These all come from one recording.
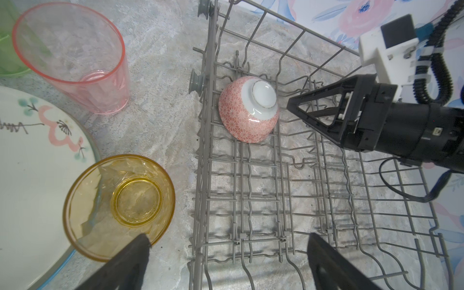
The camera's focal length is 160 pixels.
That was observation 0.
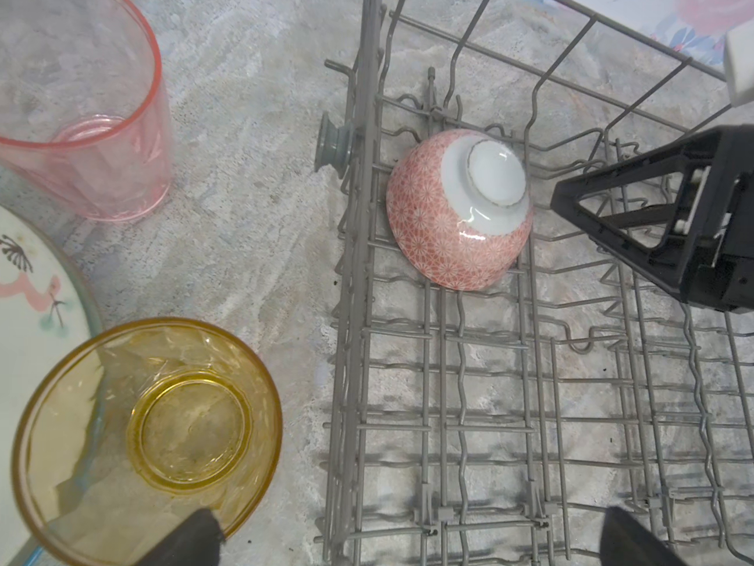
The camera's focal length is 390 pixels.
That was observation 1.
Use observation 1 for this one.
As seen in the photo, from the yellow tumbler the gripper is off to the right.
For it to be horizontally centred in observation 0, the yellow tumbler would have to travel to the right.
